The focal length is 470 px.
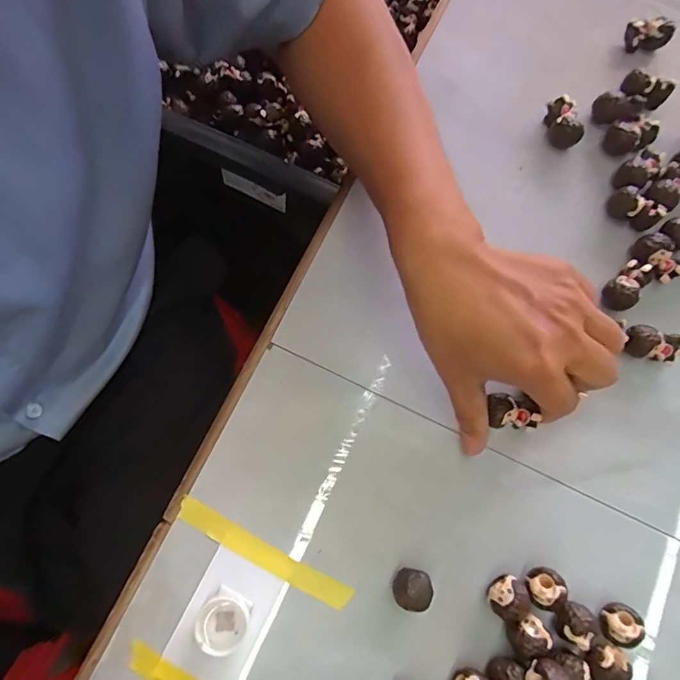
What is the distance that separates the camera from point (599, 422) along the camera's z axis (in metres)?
0.349

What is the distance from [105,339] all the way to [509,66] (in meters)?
0.437

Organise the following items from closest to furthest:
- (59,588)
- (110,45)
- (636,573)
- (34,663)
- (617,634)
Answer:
(110,45) < (617,634) < (636,573) < (59,588) < (34,663)

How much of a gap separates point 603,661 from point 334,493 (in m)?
0.196

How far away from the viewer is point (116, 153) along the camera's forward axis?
289mm

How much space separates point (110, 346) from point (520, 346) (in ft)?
1.089

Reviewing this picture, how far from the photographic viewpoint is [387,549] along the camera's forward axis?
0.324 meters

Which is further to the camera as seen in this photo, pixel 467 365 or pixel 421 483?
pixel 421 483

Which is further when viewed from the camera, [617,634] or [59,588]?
[59,588]

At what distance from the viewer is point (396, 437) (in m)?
0.344

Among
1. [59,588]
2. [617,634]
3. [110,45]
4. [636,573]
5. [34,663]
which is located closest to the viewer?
[110,45]

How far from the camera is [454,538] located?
0.328 m

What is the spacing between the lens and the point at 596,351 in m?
0.283

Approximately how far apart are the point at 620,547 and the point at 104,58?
0.447 m

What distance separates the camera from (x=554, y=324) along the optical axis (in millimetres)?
272

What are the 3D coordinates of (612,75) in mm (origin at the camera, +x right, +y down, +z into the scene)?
(261, -253, 451)

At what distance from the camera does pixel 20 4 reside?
203 mm

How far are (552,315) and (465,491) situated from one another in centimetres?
14.1

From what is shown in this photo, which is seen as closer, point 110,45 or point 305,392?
point 110,45

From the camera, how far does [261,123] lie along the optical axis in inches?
19.13

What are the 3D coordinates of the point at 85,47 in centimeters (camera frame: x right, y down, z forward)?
(-12.9, -14.9, 23.9)

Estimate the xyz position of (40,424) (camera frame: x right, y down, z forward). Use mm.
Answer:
(-232, 66, 365)

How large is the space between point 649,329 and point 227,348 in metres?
0.365
